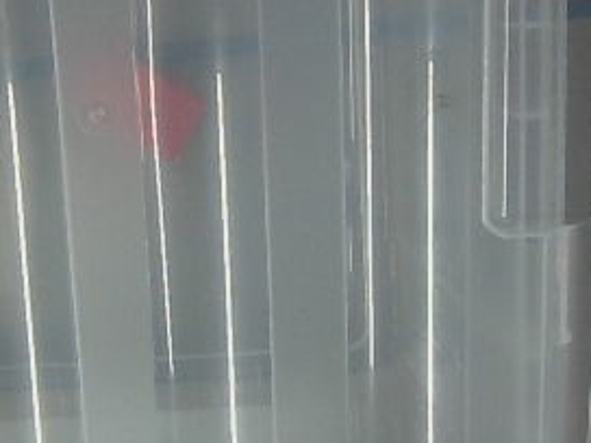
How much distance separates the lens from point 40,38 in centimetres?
30.8

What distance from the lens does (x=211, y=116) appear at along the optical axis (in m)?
0.315

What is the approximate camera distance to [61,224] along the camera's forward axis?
1.054 feet

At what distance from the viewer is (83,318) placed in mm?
329

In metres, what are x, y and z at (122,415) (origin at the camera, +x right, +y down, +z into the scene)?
(-0.058, 0.065, 0.337)

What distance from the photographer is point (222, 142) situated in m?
0.317

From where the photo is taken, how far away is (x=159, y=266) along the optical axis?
12.85 inches

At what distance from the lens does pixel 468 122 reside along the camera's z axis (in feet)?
1.046

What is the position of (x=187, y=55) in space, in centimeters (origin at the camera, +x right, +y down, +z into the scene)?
(-3.3, -5.2, 31.0)

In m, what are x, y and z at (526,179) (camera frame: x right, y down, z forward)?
(0.073, -0.014, 0.321)

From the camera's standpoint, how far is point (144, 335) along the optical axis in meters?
0.331

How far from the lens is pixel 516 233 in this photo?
32.6cm
